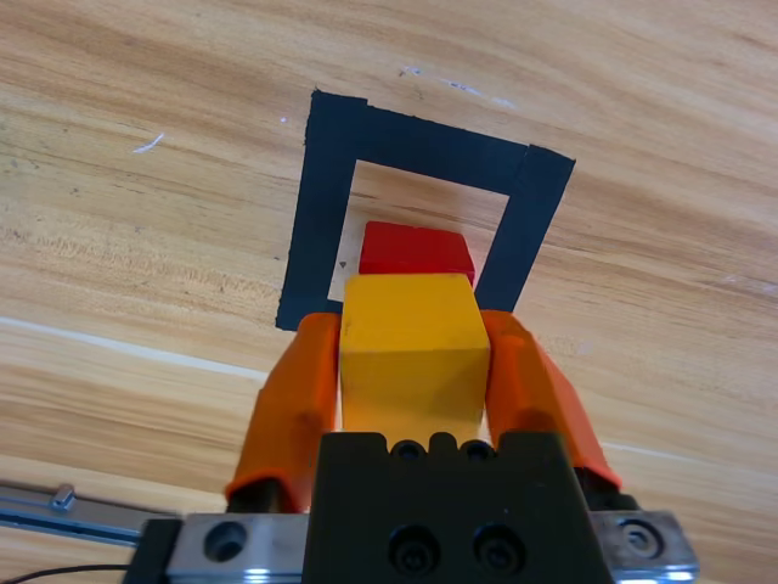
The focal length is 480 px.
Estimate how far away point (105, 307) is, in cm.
21.6
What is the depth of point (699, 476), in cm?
26.0
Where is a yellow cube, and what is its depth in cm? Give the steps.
Location: (415, 341)
Edges: (340, 361), (488, 359)
Size in the image = √((488 - 340)² + (361 - 359)²) = 148 px
Physical size ≈ 3.9 cm
Depth = focal length · physical size / size in the image = 480 · 3.9 / 148 = 12.6 cm
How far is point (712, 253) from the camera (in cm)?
20.0
